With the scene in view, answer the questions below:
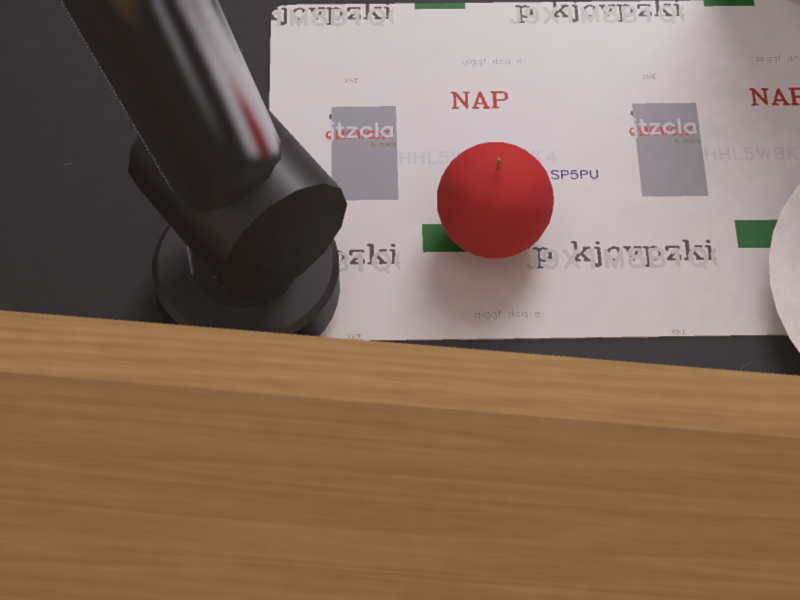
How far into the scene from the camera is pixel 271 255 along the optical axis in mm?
1083

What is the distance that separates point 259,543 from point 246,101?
1.404ft

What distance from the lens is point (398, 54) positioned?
1305 millimetres

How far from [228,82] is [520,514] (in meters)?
0.447

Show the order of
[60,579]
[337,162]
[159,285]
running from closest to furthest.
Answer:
[60,579]
[159,285]
[337,162]

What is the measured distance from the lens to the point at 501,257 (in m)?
1.190

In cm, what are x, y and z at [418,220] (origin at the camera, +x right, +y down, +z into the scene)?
(1.2, -5.3, 123.1)

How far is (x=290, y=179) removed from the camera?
105.3 cm

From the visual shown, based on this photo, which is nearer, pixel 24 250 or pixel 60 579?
pixel 60 579

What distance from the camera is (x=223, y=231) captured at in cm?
105.2

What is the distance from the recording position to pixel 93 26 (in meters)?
0.885

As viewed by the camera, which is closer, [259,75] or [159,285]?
[159,285]

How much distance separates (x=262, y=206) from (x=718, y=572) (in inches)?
19.73

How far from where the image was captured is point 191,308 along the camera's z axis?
1152mm

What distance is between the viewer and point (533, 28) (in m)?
1.319

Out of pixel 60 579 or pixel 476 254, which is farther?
pixel 476 254

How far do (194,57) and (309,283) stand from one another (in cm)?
26.6

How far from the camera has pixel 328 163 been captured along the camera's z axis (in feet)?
4.116

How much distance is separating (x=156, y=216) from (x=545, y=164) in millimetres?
263

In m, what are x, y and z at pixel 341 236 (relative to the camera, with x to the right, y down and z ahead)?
(-0.038, -0.042, 1.223)

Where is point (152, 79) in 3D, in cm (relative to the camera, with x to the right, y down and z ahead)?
(-12.3, -11.0, 92.4)

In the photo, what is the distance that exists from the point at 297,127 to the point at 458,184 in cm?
15.3

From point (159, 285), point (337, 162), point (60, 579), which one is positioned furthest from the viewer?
point (337, 162)
